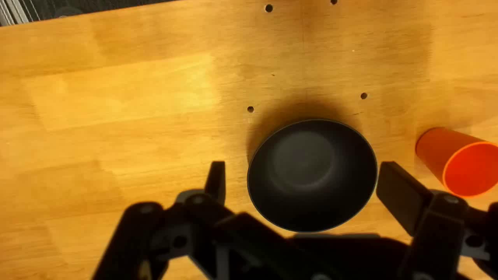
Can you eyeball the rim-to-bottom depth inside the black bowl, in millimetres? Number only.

58

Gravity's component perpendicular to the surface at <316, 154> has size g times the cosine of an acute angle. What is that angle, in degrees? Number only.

0

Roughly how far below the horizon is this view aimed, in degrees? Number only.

68

